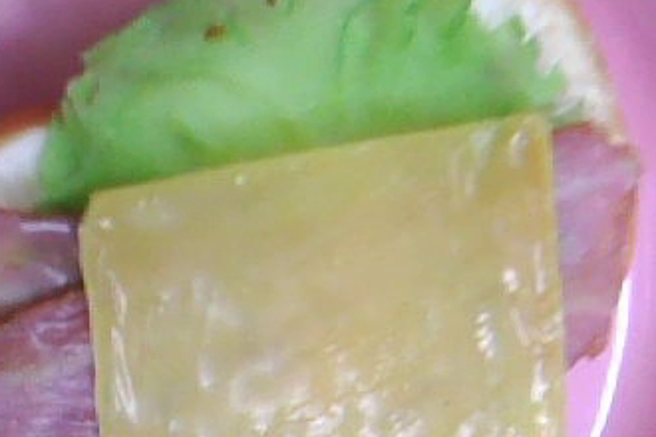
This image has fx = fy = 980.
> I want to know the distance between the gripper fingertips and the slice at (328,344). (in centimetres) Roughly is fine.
About 5 centimetres from the slice at (328,344).
